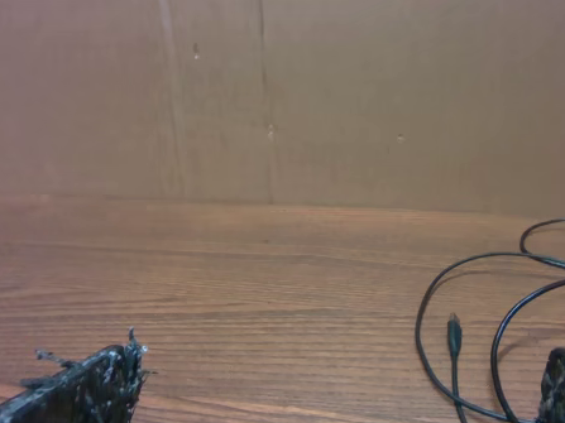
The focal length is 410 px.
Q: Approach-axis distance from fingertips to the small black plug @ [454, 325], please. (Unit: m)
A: about 0.232 m
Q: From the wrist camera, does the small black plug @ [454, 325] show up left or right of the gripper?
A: right
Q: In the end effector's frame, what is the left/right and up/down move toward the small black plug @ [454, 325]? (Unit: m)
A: right by 0.099 m, then down by 0.176 m
